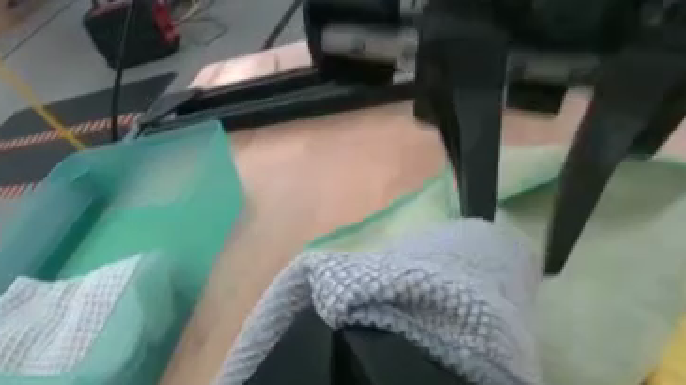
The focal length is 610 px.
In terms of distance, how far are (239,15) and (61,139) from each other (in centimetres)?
130.4

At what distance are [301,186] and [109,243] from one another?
7.29 inches

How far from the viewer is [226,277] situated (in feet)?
1.458

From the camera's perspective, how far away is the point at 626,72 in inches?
8.07

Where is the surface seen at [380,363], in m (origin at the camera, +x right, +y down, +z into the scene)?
(0.005, 0.023, 0.081)

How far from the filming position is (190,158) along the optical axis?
0.518 m

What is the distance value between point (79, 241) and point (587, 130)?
478 mm

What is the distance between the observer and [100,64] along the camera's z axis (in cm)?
397.1

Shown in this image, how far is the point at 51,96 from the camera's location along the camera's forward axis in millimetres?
3851

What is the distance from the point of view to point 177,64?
3.463 m

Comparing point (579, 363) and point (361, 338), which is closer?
point (361, 338)

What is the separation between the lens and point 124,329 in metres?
0.354

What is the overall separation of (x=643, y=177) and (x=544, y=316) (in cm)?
10.7

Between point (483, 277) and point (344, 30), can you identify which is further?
point (344, 30)

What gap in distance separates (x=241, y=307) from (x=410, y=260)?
32.3cm

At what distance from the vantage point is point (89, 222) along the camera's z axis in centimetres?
56.3

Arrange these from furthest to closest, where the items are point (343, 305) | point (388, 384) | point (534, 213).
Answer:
point (534, 213) > point (343, 305) > point (388, 384)

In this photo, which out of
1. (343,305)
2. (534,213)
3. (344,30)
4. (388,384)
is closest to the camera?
(388,384)

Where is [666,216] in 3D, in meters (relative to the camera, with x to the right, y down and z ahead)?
(0.162, 0.013, 0.324)

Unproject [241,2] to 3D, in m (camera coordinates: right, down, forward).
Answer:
(-0.658, -1.210, 3.930)

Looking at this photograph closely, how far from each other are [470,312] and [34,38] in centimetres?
580.1

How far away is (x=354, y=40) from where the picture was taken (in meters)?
0.241

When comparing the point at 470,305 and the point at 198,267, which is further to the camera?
the point at 198,267
